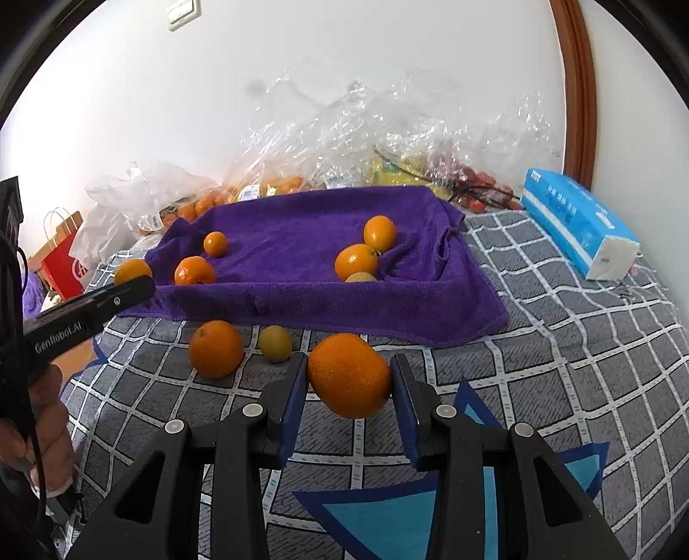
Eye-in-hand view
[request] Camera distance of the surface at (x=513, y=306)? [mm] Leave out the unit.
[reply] 176
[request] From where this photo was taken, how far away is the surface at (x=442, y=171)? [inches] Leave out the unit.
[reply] 12.7
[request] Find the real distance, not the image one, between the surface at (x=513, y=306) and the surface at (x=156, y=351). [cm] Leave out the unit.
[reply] 30.3
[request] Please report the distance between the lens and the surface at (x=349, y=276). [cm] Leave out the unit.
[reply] 19.8
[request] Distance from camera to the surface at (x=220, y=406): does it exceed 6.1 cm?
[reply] yep
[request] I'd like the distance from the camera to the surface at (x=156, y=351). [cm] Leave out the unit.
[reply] 18.9
